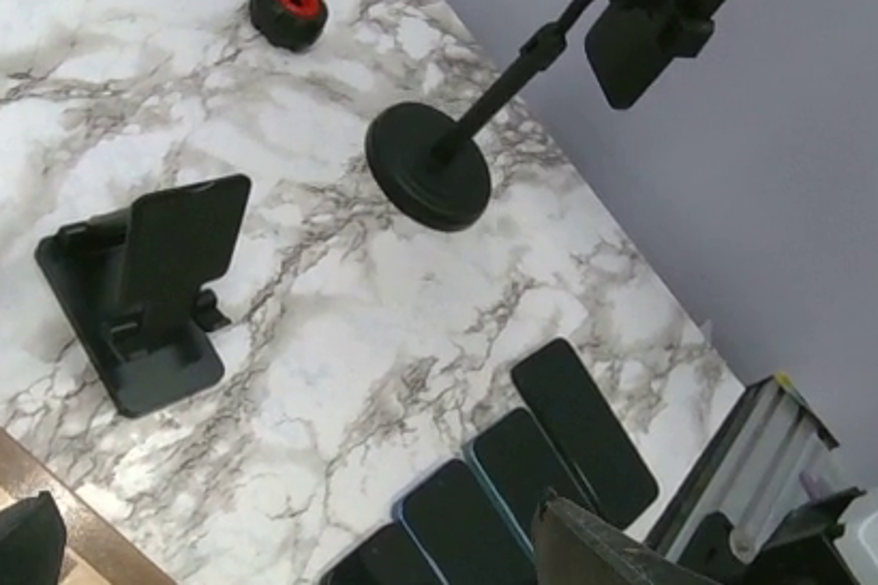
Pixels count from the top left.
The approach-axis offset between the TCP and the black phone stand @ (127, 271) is 22.9 cm.
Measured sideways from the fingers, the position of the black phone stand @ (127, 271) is 9.1 cm to the left.
